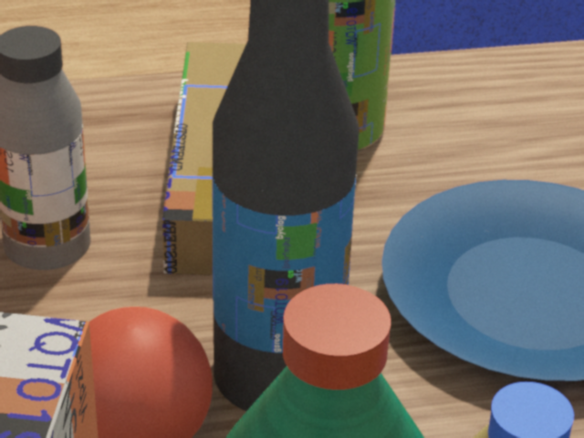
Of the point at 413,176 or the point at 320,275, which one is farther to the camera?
the point at 413,176

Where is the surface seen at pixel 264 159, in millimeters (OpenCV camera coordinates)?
(-11, -23, 579)

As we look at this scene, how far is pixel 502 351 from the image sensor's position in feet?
2.255

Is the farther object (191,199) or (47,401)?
(191,199)

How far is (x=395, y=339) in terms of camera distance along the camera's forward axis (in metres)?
0.707

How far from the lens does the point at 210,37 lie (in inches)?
96.67

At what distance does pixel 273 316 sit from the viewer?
627 millimetres

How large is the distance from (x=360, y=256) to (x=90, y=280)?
137mm

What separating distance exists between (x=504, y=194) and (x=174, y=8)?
1811mm

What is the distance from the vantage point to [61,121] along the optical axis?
694 mm

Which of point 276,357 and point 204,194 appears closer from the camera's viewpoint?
point 276,357

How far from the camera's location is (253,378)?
652 mm

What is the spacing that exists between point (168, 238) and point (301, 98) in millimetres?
177

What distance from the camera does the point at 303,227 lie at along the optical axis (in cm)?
59.9

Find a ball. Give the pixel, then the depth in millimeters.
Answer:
(148, 375), 600 millimeters

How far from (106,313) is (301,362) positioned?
231 millimetres

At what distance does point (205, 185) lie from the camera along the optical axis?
74.0 cm

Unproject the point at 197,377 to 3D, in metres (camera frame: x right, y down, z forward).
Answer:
(-0.039, 0.066, 0.614)
